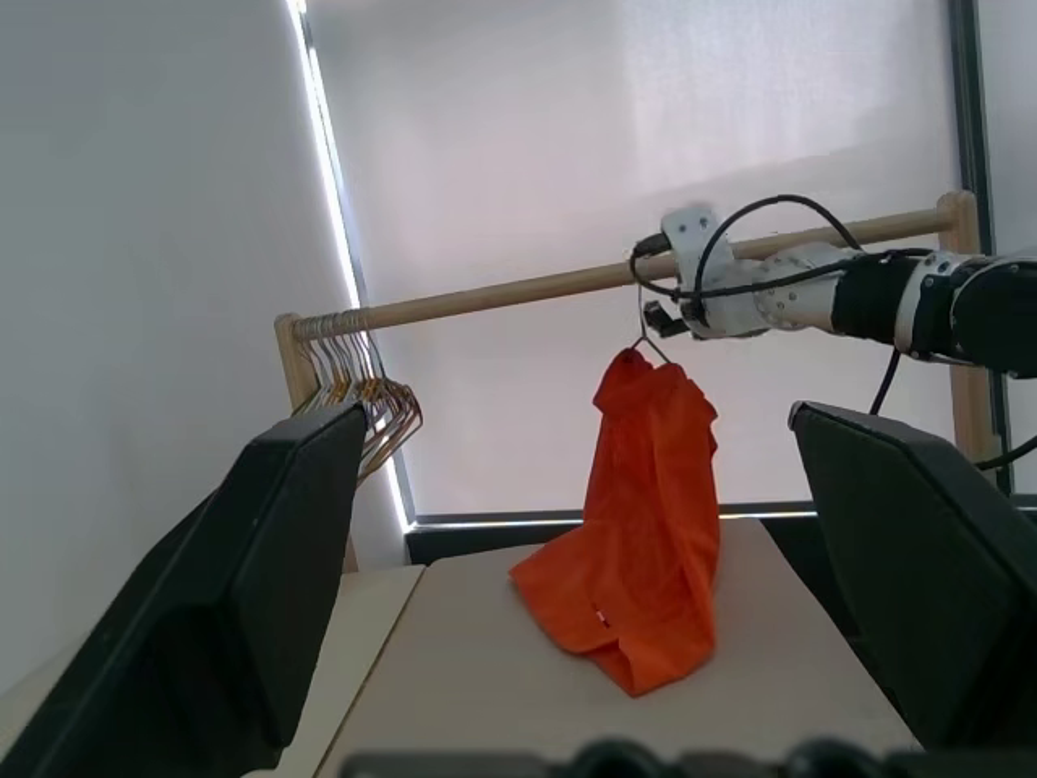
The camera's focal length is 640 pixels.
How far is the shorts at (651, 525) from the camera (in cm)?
61.0
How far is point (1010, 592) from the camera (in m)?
0.06
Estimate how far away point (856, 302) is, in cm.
41.4
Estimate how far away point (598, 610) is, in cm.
59.3
